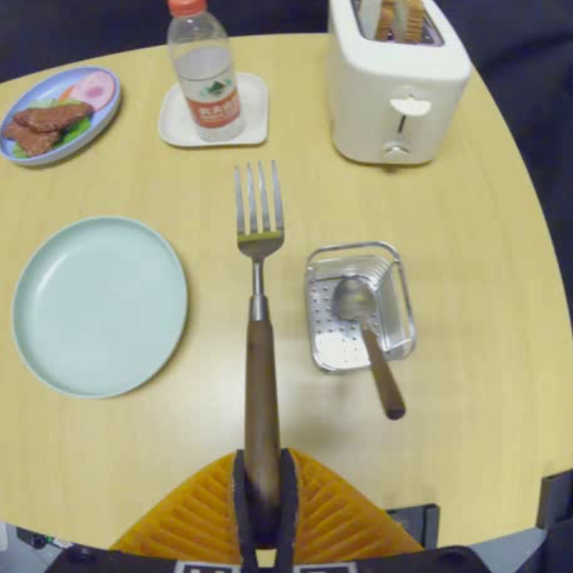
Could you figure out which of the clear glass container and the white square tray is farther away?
the white square tray

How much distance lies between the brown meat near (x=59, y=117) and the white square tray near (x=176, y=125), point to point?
17.8 cm

